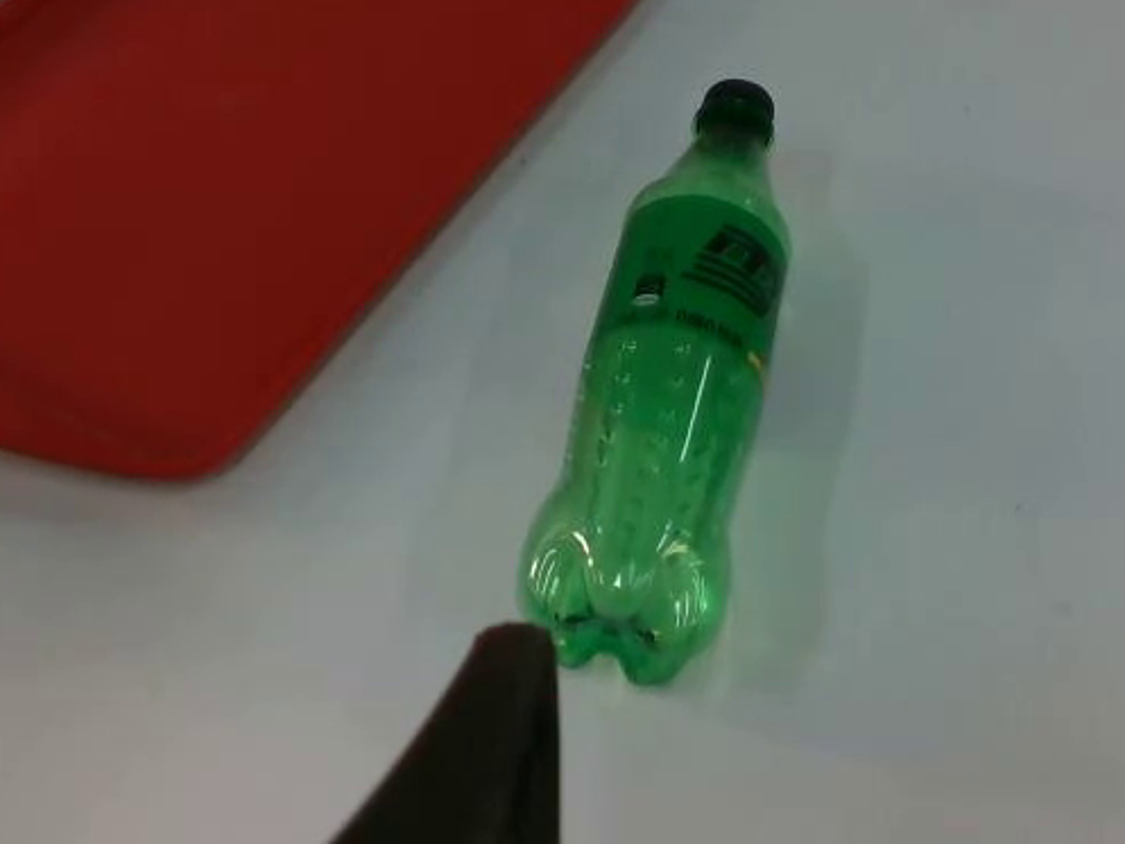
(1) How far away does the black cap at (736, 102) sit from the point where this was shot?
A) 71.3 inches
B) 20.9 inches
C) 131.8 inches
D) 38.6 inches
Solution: B
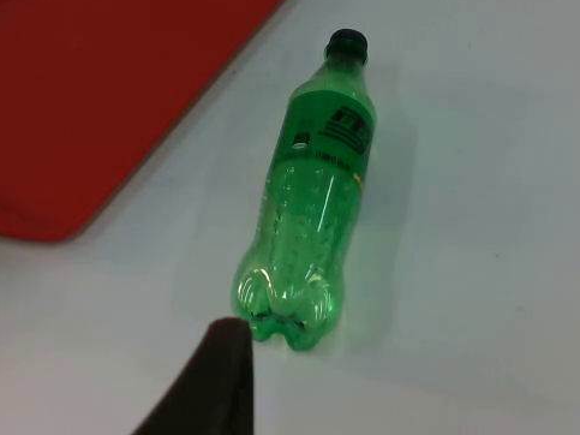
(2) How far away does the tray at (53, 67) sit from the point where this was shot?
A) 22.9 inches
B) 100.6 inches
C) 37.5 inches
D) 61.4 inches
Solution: A
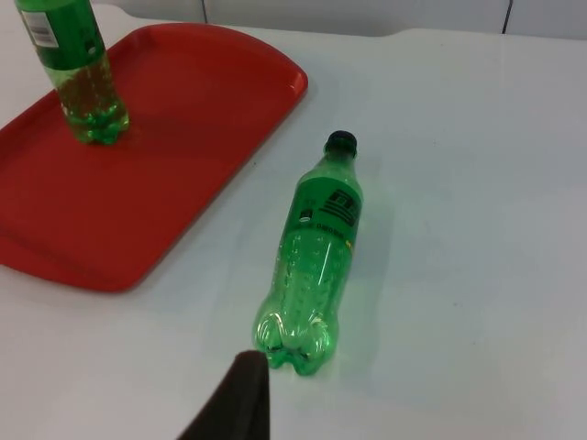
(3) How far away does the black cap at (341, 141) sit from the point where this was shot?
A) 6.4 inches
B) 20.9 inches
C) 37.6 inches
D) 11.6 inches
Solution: B
